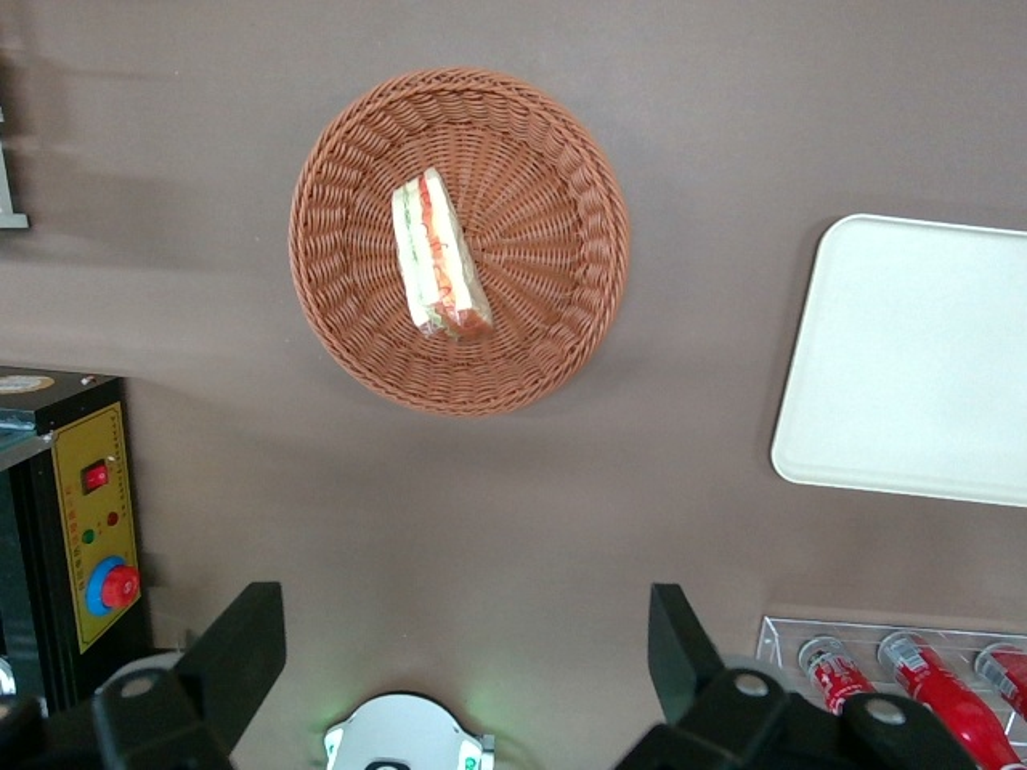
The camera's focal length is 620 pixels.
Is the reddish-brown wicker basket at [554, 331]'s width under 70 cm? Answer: yes
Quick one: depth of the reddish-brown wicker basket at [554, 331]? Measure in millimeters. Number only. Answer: 592
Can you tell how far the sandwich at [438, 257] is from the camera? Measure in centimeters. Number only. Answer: 49.6
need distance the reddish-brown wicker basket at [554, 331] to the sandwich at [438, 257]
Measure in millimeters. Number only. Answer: 145
